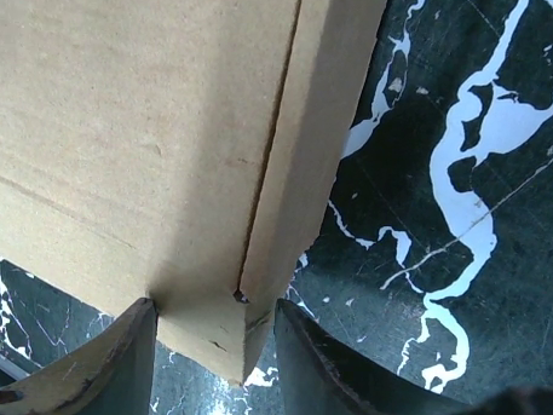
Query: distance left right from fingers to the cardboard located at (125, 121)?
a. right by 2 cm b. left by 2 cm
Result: b
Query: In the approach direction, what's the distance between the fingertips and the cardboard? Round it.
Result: 2 cm.
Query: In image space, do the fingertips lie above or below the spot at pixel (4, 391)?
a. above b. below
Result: a
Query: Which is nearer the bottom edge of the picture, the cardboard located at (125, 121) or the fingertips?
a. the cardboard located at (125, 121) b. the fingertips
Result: b
